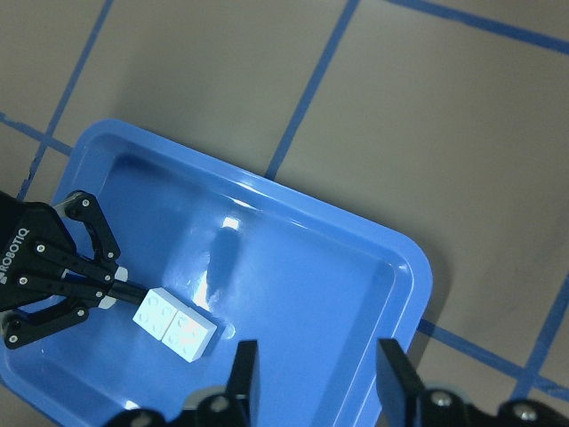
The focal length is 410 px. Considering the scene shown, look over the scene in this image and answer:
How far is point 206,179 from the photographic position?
1.170 feet

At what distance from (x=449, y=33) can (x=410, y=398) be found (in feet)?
1.013

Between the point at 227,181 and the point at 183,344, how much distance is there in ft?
0.466

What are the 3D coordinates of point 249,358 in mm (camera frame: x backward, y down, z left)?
(-140, 50, 14)

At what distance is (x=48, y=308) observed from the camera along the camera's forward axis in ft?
1.038

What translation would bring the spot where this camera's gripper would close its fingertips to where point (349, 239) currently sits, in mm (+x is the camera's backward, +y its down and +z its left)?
(-164, -37, -36)

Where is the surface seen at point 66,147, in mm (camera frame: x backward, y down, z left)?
(-422, -65, 230)

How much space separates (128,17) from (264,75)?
0.547 ft

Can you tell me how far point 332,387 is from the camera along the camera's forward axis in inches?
12.98

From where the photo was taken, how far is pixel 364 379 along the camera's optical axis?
1.012 feet

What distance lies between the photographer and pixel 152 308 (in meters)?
0.355

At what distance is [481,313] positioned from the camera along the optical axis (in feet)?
1.011

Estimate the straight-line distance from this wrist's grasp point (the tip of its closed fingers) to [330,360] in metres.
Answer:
0.185

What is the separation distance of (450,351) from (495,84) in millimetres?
209

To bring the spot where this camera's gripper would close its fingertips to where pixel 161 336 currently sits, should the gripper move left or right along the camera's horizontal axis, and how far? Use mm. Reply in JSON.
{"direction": "left", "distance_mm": 121}

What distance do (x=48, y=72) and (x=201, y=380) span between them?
0.356 m

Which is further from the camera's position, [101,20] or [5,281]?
[101,20]

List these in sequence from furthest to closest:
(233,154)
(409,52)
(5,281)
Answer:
1. (233,154)
2. (409,52)
3. (5,281)

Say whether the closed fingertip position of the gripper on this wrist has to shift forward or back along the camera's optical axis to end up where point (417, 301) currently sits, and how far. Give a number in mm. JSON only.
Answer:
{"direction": "forward", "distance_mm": 130}

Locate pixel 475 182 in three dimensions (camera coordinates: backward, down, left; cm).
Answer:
(-31.8, -2.1, -14.3)

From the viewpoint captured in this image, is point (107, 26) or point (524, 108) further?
point (107, 26)

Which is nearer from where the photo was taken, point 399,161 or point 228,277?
point 399,161

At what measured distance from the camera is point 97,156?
38.7 centimetres

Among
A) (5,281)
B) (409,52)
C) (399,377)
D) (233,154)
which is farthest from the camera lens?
(233,154)

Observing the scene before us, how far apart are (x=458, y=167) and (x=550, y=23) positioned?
0.429 ft

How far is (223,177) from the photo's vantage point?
33.8 cm

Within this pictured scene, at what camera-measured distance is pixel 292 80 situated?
1.197 feet
